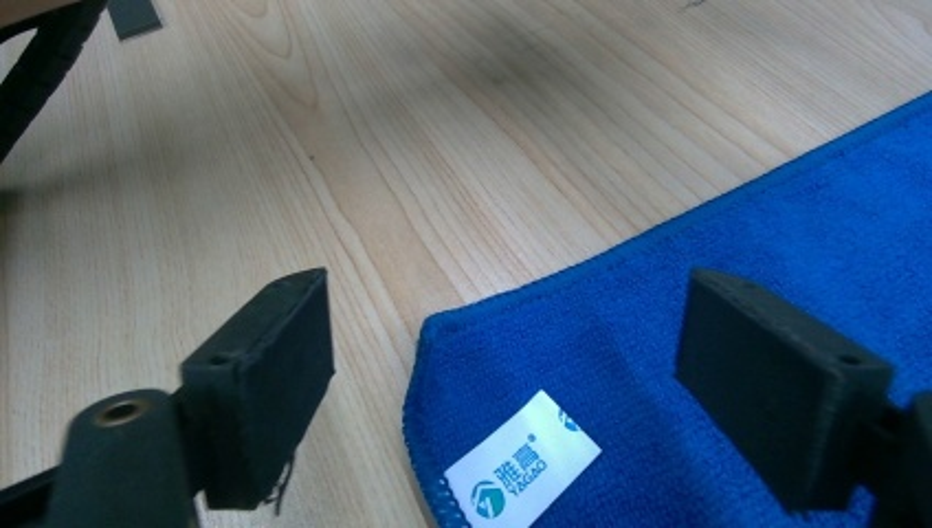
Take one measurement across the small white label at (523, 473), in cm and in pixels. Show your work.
Real size ≈ 2.0 cm
Opposite edges: (489, 439), (551, 501)
Size in the image = sqrt((551 - 489)^2 + (501 - 439)^2) = 88 px
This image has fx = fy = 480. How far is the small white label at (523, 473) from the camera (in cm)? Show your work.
Depth = focal length * real size / size in the image = 480 * 2.0 / 88 = 10.9 cm
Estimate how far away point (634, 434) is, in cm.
12.0
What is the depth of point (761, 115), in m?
0.176
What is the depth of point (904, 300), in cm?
13.4
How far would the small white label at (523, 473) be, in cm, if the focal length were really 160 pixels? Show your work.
Depth = focal length * real size / size in the image = 160 * 2.0 / 88 = 3.6 cm
